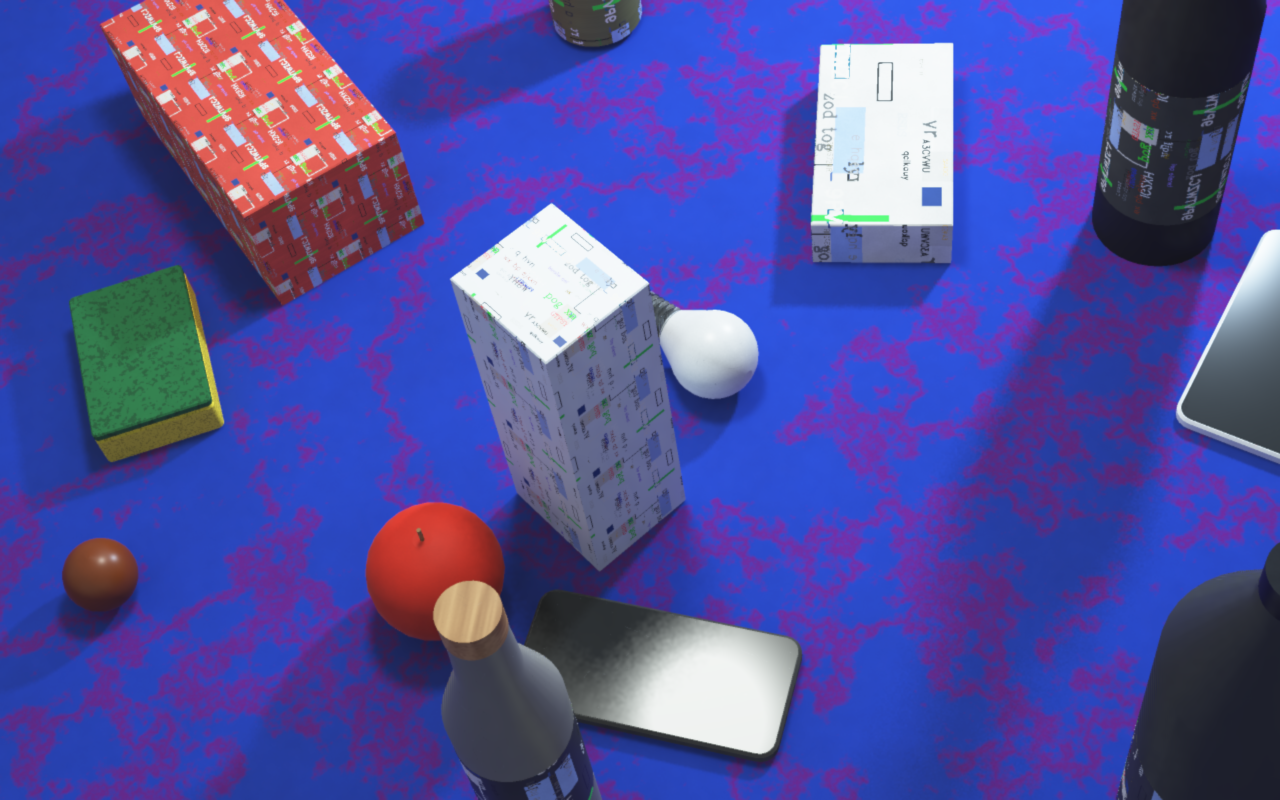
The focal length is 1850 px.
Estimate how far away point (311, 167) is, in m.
1.14
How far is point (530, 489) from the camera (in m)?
1.07
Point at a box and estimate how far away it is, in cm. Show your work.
Location: (268, 134)
Edges: (189, 177), (339, 67)
Apparent size = √((339 - 189)² + (177 - 67)²) = 186 px
Physical size ≈ 12.7 cm
Distance = focal length × physical size / apparent size = 1850 × 12.7 / 186 = 126.3 cm
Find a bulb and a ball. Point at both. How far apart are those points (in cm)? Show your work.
Bulb: pixel (706, 348), depth ≈ 108.5 cm
Ball: pixel (100, 574), depth ≈ 105.5 cm
Offset across the image ≈ 37.0 cm
Depth offset = 108.5 - 105.5 = 3.0 cm
Straight-line distance = √(offset across the image² + depth offset²) = √(37.0² + 3.0²) = 37.1 cm
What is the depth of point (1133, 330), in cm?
112.0
